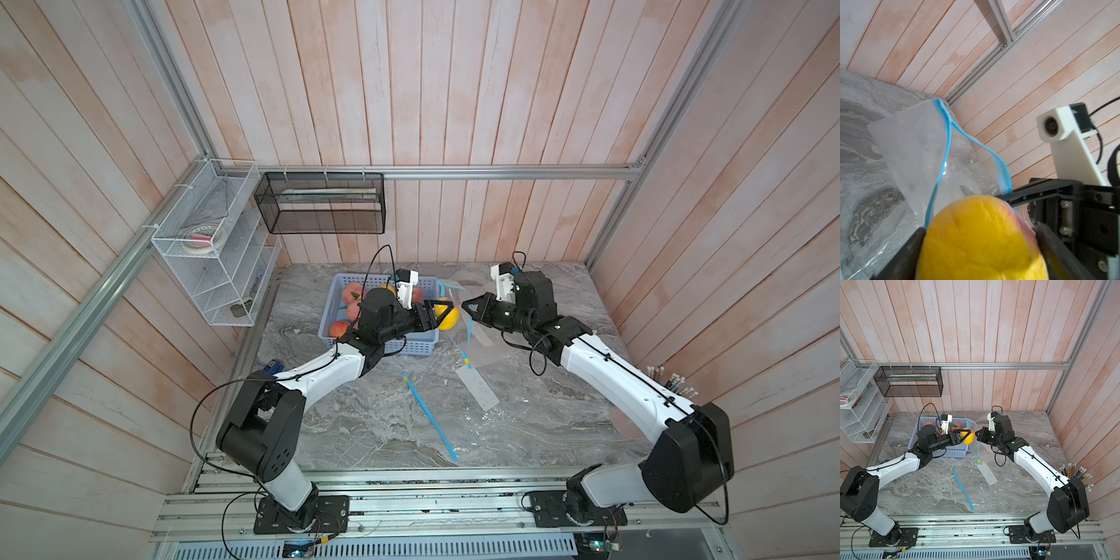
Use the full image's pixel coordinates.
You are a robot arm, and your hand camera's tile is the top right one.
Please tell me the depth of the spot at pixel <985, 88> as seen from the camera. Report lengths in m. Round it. Roughly 0.68 m from the viewpoint.
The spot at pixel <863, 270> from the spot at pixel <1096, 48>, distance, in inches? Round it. Straight line: 32 in.
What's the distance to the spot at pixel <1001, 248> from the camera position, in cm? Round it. Looks like 7 cm.
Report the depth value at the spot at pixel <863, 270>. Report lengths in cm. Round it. It's about 23 cm away.
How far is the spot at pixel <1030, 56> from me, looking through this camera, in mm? Somewhere near 611 mm.
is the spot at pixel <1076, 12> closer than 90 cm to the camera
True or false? True
